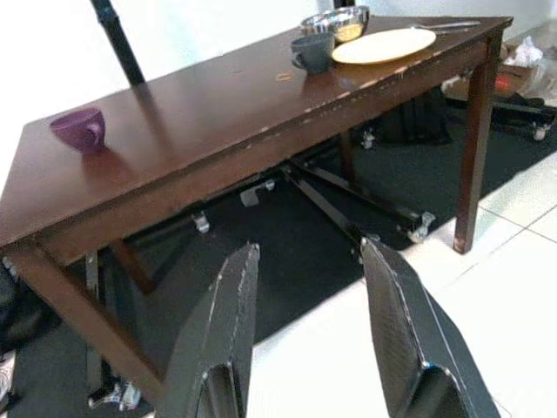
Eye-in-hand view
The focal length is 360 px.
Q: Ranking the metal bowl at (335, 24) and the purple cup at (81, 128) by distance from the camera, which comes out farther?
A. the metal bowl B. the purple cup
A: A
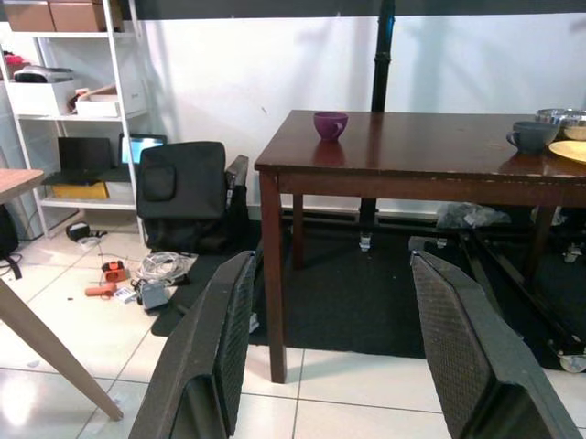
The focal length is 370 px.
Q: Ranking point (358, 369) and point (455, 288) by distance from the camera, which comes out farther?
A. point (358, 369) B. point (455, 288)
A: A
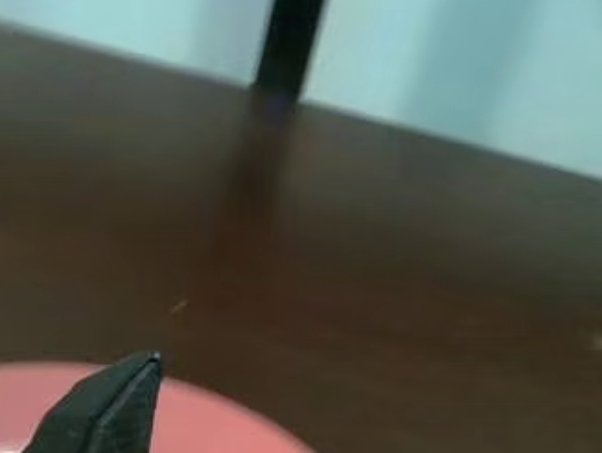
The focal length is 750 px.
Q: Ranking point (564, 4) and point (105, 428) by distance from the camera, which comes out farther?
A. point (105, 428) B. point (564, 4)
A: B
